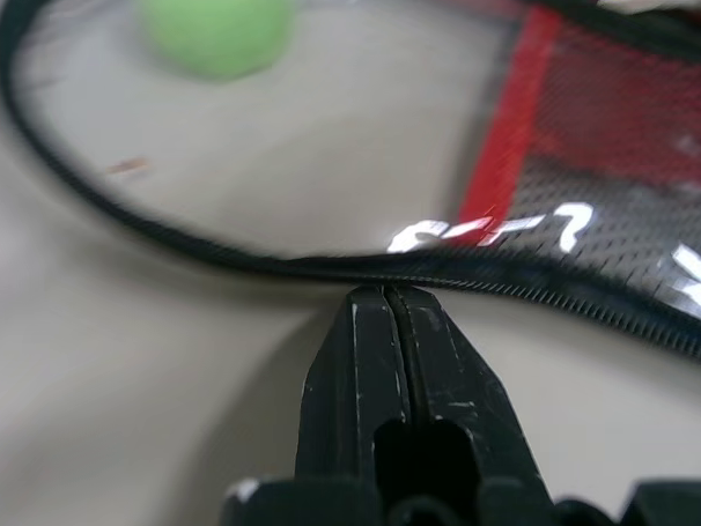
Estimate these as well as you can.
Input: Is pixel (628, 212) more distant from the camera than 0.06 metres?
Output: Yes
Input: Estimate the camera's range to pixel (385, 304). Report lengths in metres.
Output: Close to 0.079 metres.
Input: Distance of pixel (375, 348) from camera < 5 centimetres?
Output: No
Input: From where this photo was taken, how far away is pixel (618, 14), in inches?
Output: About 5.8 inches from the camera.
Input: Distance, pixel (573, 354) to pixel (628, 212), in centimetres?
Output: Approximately 4.0 centimetres.
